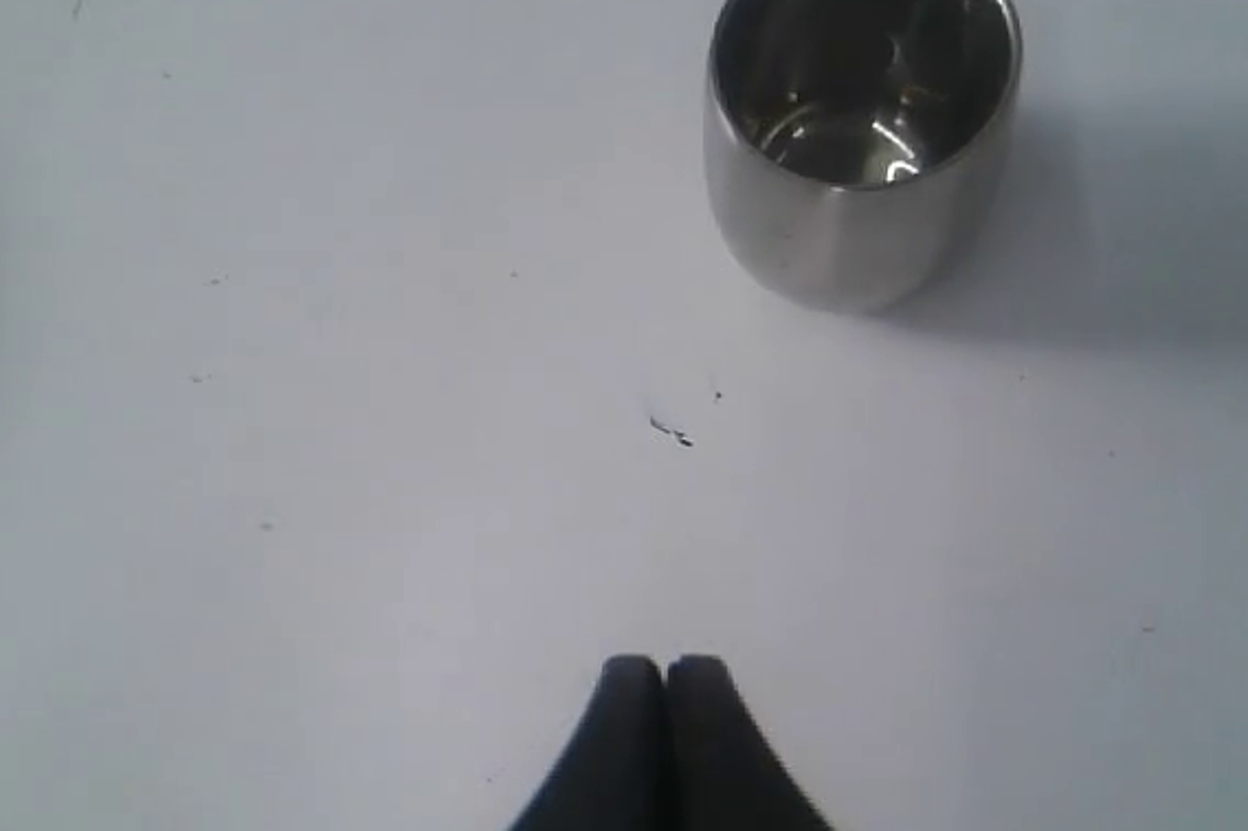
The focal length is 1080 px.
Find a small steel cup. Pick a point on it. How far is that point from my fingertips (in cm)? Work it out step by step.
Where the fingertips would meet: pixel (662, 736), depth ≈ 12.0 cm
Small steel cup: pixel (862, 84), depth ≈ 29.6 cm
Forward = object depth - fingertip depth = 29.6 - 12.0 = 17.6 cm
Right of the fingertips ≈ 5.7 cm
Down from the fingertips ≈ -13.1 cm
Distance = √(forward² + right² + down²) = √(17.6² + 5.7² + (-13.1)²) = 22.7 cm
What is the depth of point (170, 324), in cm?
33.2
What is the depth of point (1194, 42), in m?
0.317
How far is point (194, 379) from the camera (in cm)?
32.4
